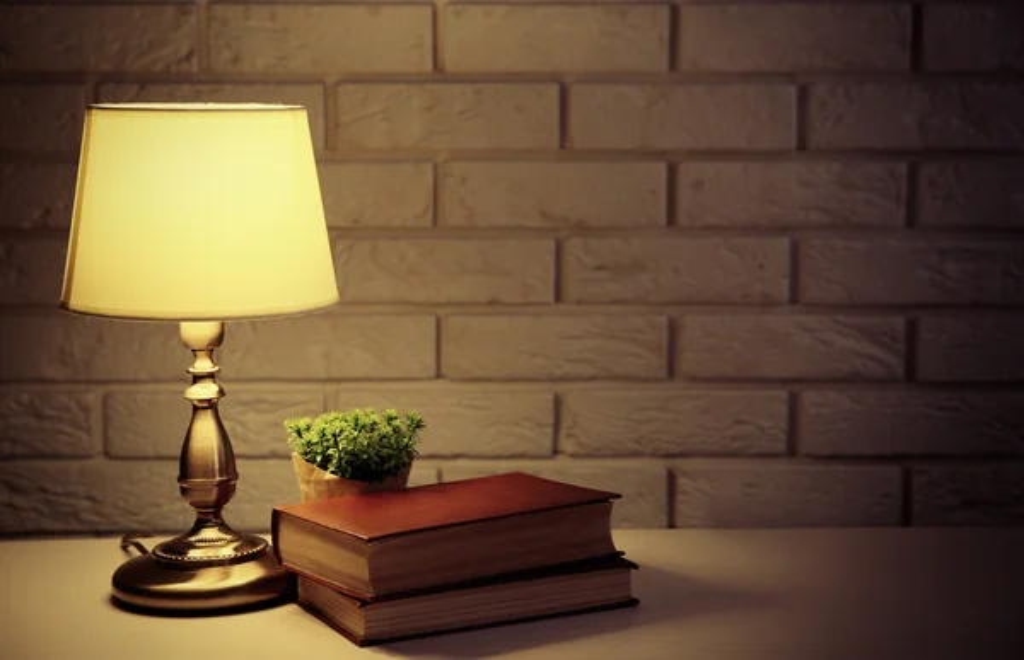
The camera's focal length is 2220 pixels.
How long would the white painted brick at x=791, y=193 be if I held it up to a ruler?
about 20.7 centimeters
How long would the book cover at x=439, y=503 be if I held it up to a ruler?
about 27.1 centimeters
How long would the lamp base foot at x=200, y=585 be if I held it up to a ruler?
about 14.2 centimeters
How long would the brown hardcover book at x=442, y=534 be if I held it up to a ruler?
about 25.8 centimeters
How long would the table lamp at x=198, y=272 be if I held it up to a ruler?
about 38.8 centimeters
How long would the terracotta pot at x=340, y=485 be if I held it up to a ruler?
about 9.0 centimeters
